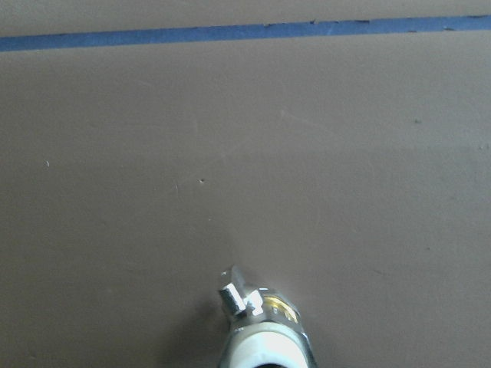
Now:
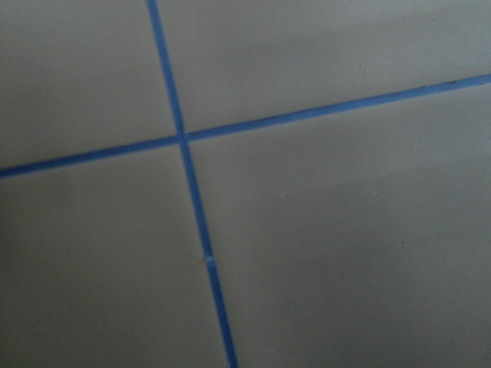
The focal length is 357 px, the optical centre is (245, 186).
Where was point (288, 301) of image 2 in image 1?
[31, 341]
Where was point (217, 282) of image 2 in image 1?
out of view
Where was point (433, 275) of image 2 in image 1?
hidden
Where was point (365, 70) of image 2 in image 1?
out of view
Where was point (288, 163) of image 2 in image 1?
[69, 115]
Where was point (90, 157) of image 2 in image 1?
out of view
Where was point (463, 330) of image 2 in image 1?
out of view
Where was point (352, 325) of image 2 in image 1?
out of view
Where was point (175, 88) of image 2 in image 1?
out of view
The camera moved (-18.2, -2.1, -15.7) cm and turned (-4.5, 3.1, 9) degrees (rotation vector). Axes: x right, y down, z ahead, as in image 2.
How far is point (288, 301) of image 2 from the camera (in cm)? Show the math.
Same point in image 1: (31, 341)
Lens distortion: small
With the camera's turn undone = (31, 341) rotated by (4.5, -3.1, -9) degrees = (37, 346)
Shift in x = 37 - 288 = -251 px
Pixels from centre = 37 - 245 = -208 px
Depth = (focal length · move right - pixels from centre · move ahead) / shift = (357 · (-18.2) - (-208) · (-15.7)) / (-251) = (-6497.4 - 3265.6) / (-251) = -9763 / (-251) = 38.9 cm
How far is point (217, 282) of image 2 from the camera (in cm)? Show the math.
Same point in image 1: out of view, so can't triangulate
Estimated depth ≈ 38.4 cm
